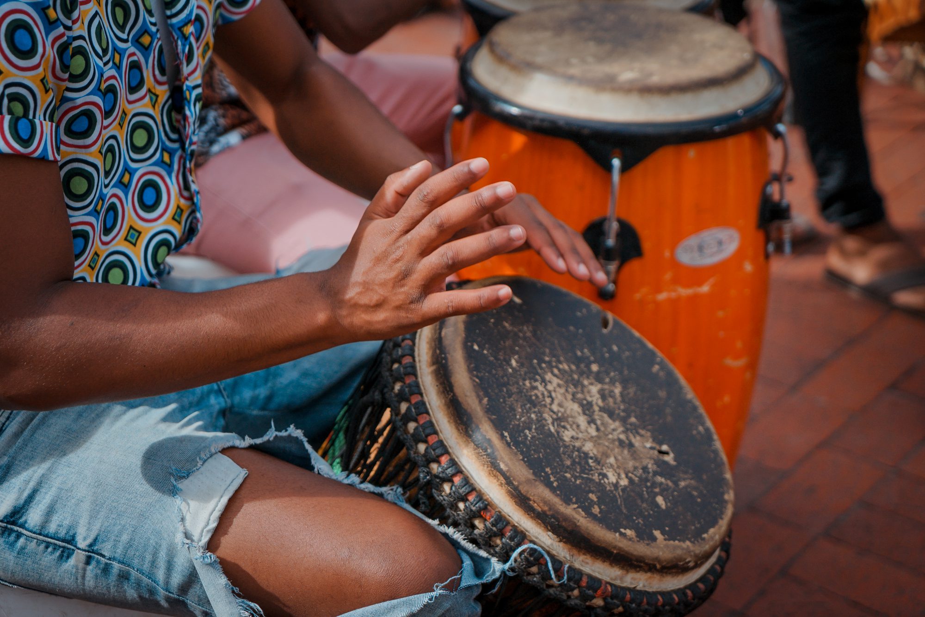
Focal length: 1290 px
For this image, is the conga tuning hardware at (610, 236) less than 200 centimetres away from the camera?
yes
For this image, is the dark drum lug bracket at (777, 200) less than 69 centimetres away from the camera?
no
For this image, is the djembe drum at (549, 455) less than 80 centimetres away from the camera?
no
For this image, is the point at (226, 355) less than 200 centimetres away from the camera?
yes
